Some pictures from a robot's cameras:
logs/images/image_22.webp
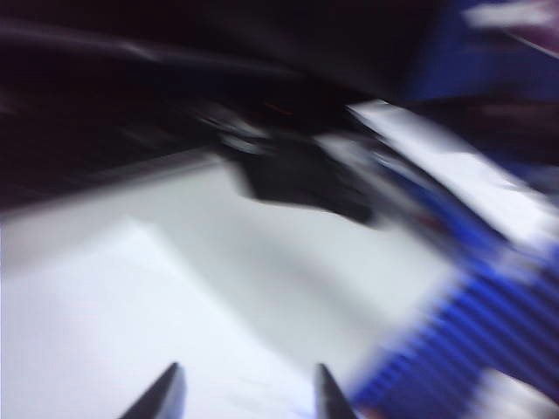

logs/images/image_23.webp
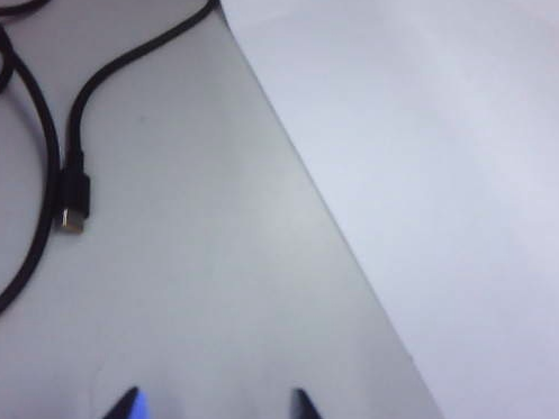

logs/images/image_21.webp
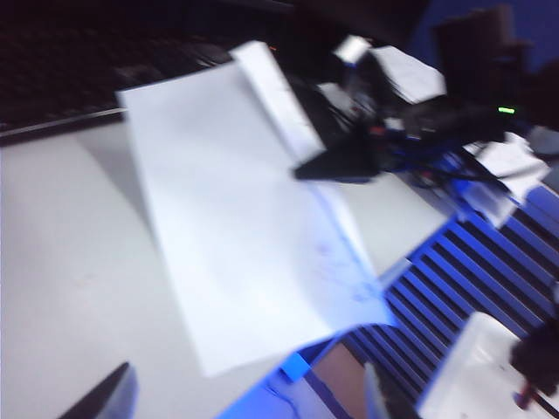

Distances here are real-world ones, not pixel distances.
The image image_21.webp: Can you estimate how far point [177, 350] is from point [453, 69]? approx. 0.330 meters
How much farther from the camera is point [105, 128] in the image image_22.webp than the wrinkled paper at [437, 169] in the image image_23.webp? 0.297 meters
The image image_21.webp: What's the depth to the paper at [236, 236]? approx. 0.377 meters
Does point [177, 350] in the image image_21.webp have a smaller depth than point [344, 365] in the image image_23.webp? no
